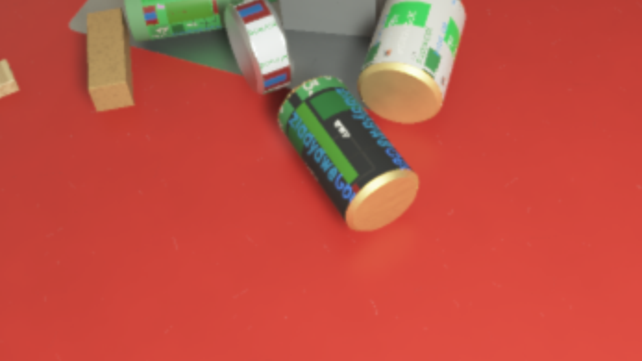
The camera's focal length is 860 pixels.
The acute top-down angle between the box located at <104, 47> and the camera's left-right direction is 79°.
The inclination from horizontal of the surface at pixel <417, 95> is 90°.
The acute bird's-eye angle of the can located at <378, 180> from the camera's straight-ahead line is 24°.
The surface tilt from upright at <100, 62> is 90°.
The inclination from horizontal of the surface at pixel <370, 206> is 89°.
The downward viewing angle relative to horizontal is 54°.
